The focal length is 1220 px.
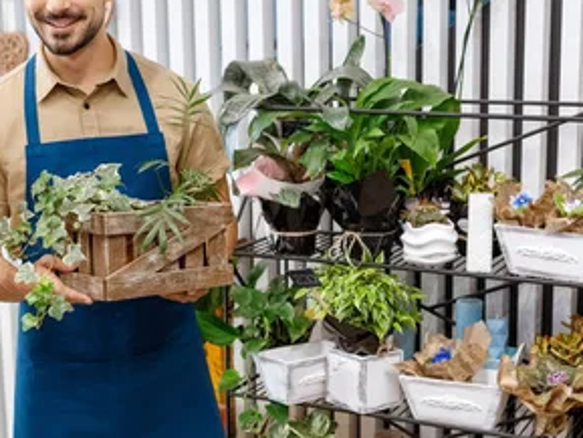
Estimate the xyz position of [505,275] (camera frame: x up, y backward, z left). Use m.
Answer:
(-0.12, -2.51, -0.44)

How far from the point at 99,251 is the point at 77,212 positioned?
8 cm

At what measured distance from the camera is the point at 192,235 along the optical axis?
7.37ft

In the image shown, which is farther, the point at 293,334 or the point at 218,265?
the point at 293,334

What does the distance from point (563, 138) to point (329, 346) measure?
697mm

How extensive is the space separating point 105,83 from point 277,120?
430 millimetres

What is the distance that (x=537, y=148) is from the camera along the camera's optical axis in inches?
108

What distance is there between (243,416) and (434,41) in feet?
3.18

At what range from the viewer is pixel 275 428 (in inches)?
110

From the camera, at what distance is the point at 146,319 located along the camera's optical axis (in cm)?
239

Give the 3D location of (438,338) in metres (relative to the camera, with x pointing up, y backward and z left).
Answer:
(-0.26, -2.64, -0.32)

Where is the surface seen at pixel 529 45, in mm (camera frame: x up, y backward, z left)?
(382, -2692, -524)

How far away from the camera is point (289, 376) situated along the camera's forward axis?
106 inches

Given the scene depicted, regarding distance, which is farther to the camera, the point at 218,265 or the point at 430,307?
the point at 430,307

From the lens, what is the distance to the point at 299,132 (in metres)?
2.62

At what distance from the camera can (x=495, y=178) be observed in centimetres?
264

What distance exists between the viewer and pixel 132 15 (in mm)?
3206

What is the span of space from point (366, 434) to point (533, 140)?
88 centimetres

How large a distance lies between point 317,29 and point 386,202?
0.54m

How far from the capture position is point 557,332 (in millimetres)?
2815
